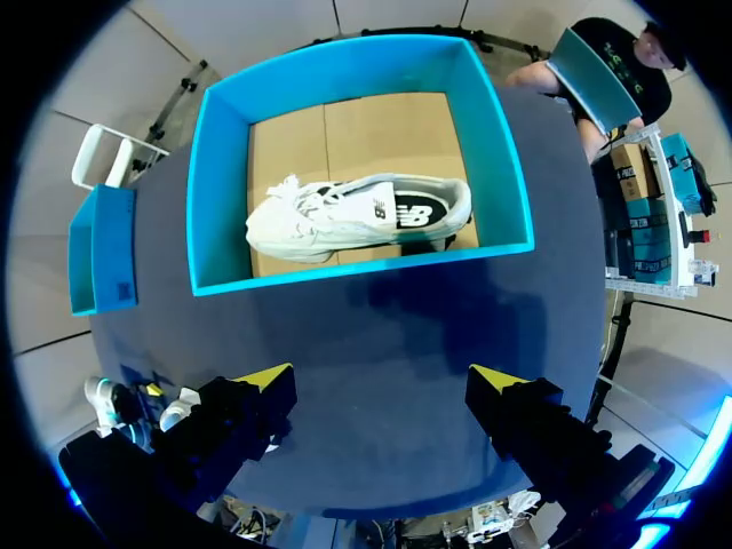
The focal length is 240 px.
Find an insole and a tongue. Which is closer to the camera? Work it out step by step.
Insole: at (420, 211), depth ≈ 29.4 cm
Tongue: at (370, 205), depth ≈ 24.4 cm
Compare the depths: 24.4 < 29.4
Closer: tongue
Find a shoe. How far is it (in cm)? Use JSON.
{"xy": [309, 222], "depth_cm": 24.7}
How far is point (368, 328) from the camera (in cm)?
35.5
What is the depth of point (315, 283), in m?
0.350
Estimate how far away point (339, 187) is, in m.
0.244
